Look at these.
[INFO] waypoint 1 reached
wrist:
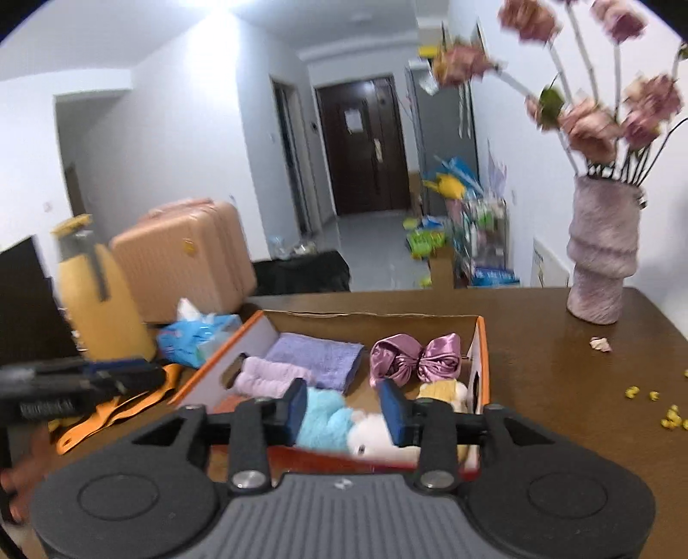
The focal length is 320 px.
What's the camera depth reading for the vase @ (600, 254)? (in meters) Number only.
0.36

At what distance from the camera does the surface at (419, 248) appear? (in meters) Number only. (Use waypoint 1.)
2.68

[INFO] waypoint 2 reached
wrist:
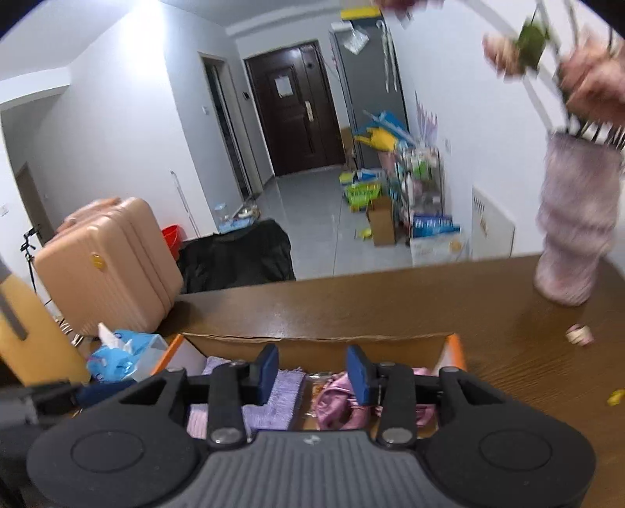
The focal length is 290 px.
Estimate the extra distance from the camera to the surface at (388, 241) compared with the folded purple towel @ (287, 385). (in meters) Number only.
1.67

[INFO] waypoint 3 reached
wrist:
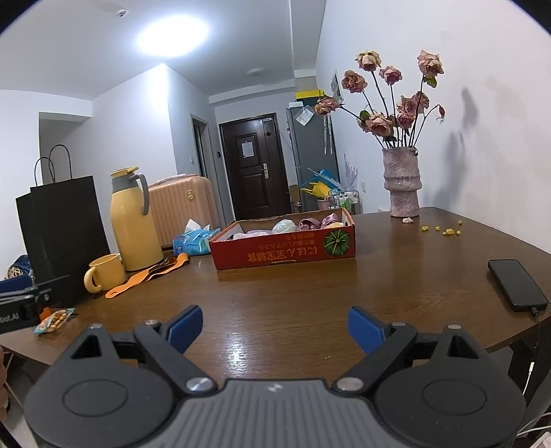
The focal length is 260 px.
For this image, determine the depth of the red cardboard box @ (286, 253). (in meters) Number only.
0.55

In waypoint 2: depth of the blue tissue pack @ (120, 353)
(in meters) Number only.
0.34

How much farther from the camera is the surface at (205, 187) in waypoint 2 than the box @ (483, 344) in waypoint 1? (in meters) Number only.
2.20

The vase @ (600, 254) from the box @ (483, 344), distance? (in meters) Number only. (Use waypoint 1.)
0.26

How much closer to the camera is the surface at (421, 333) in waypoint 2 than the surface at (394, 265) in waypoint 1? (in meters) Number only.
2.39

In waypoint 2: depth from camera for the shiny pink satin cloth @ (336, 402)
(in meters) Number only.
0.25

